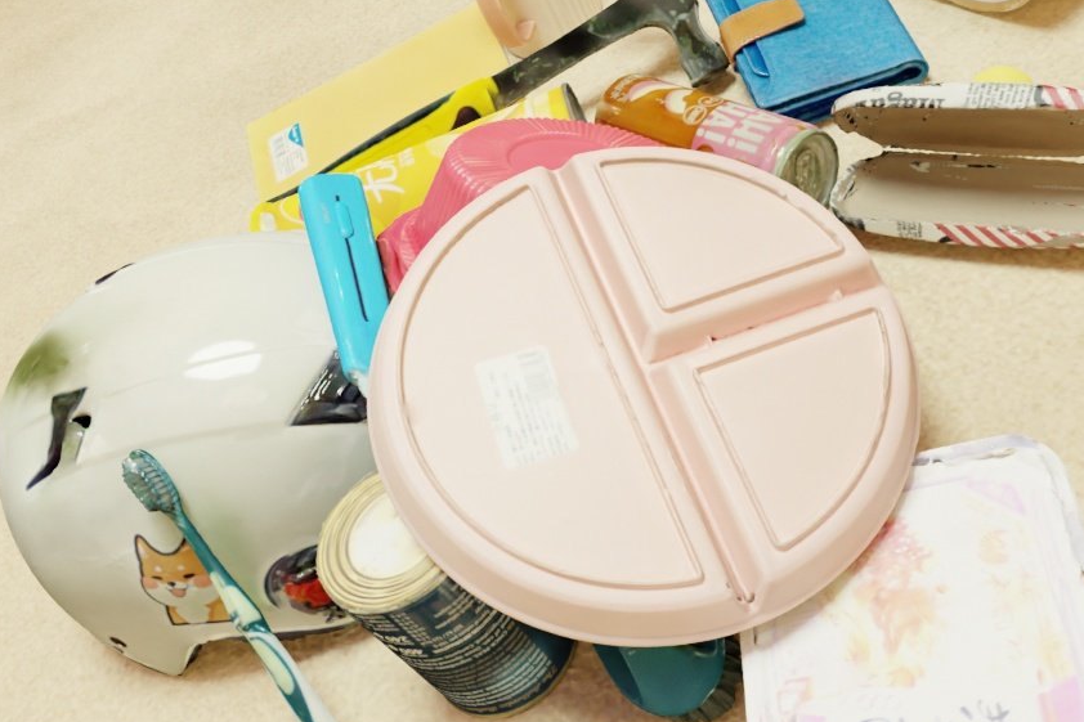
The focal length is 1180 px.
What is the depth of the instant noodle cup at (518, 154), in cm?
60.4
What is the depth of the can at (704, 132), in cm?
68.1
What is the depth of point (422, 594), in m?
0.482
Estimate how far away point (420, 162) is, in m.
0.695
